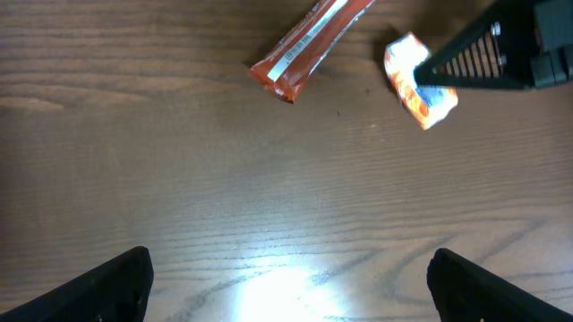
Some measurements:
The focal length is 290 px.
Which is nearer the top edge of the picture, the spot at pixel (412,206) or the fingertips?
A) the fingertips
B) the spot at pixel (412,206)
B)
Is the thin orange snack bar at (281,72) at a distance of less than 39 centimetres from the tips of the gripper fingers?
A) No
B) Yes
B)
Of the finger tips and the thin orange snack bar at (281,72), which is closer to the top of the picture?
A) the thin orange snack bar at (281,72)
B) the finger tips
A)
